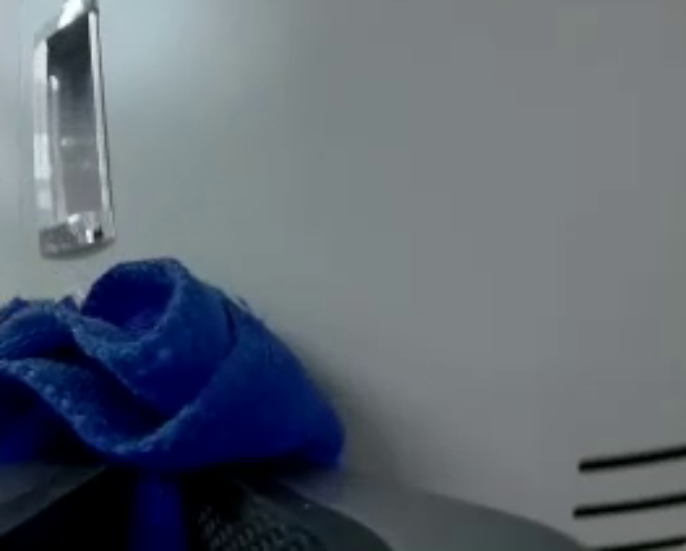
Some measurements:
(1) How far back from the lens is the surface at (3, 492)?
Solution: 5.0 cm
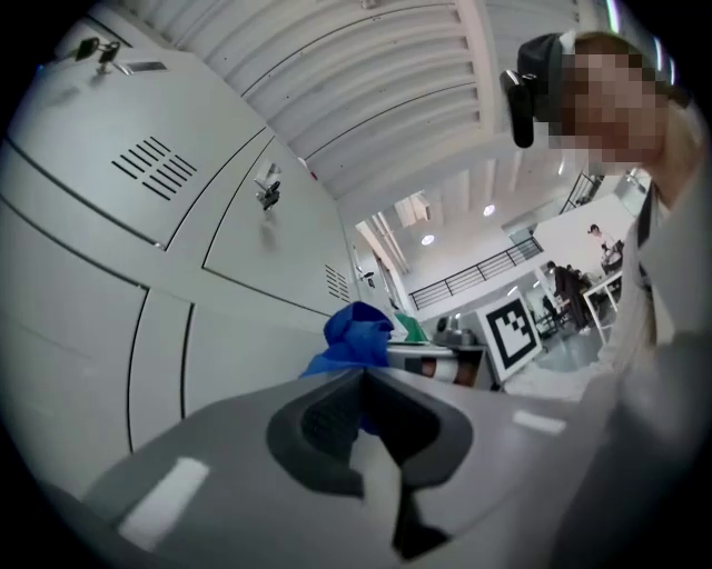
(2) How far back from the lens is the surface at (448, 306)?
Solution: 558.1 cm
